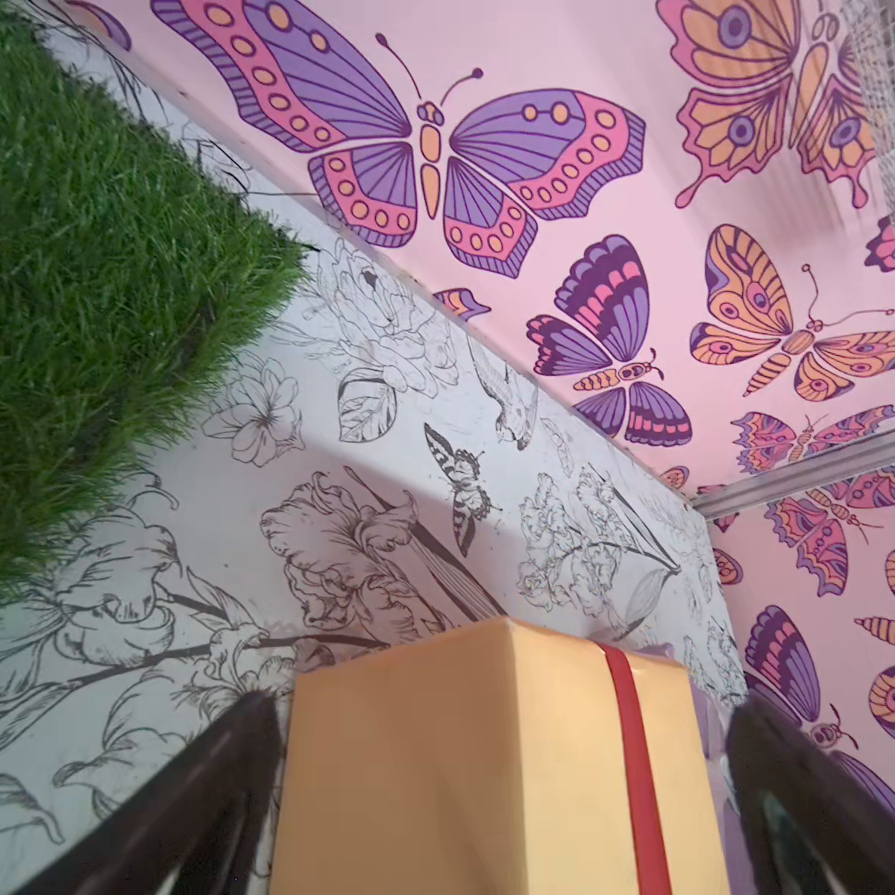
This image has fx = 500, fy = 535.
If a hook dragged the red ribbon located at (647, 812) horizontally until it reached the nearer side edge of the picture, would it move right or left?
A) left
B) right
B
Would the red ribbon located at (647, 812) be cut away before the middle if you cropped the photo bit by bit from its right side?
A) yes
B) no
A
